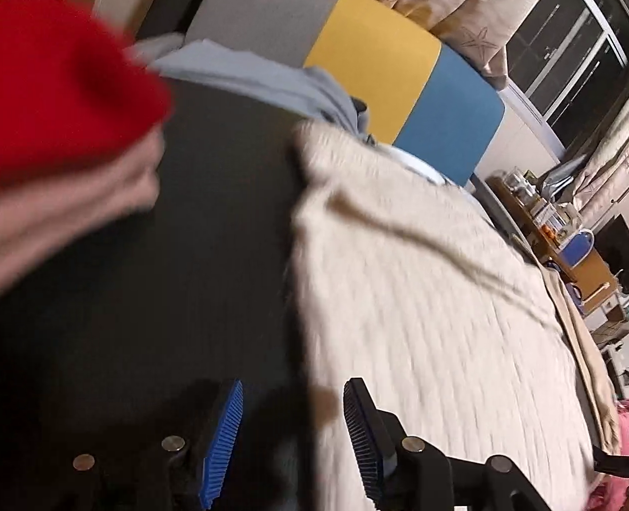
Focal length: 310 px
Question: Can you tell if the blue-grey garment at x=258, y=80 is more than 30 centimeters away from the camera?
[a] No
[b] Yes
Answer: b

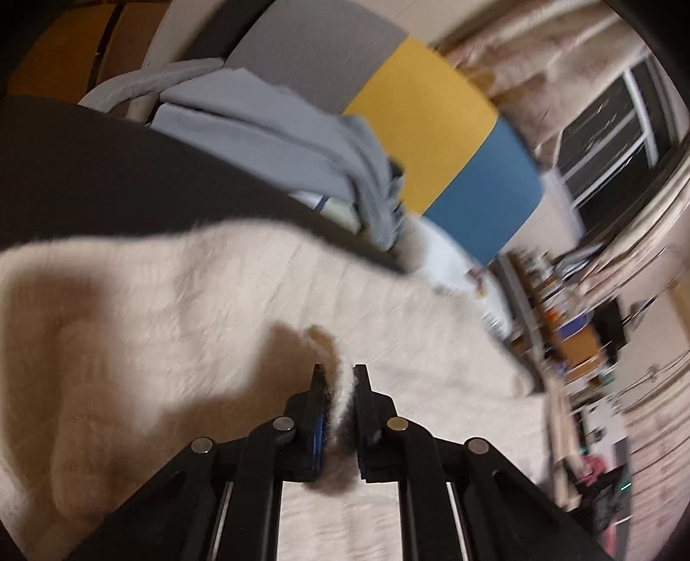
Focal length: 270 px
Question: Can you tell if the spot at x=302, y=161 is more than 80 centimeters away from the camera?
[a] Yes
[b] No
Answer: b

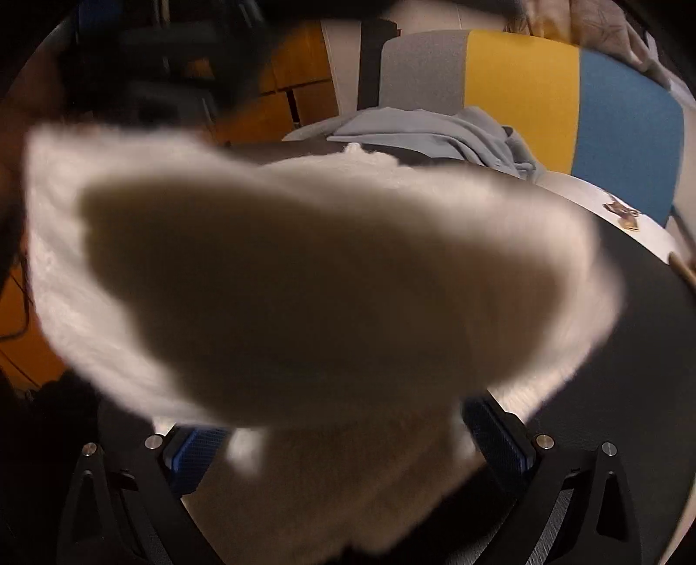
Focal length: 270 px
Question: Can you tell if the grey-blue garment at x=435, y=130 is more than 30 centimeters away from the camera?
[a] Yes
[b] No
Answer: a

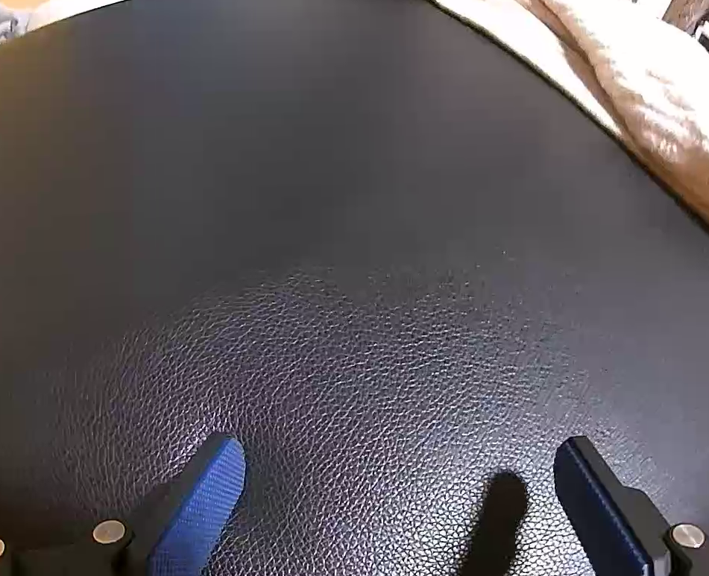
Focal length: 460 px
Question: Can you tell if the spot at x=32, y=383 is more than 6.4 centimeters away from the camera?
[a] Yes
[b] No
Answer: a

